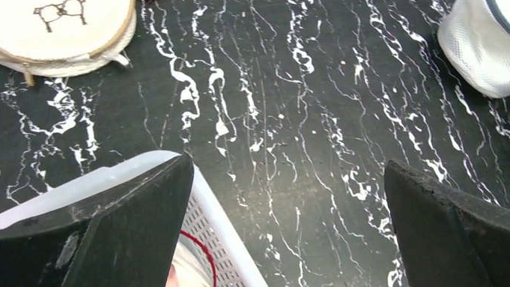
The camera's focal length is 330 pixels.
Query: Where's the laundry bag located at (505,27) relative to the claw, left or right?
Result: right
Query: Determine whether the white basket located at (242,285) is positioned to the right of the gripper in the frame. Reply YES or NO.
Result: NO
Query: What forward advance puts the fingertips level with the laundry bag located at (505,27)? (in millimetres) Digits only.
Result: 303
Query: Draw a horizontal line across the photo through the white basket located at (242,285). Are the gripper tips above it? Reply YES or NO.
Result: YES
